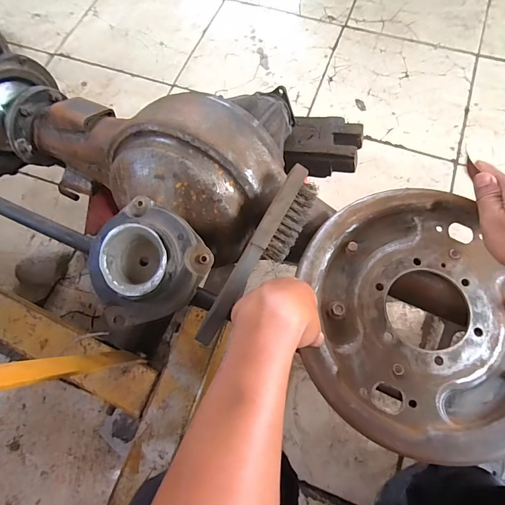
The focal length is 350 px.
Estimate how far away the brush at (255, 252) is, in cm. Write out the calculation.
Opposite edges: (303, 167), (201, 344)
Actual span parallel to the image plane ≈ 24.0 cm
Span in the image = √((303 − 201)² + (344 − 167)²) = 204 px
Depth = focal length × actual span / span in the image = 350 × 24.0 / 204 = 41.2 cm
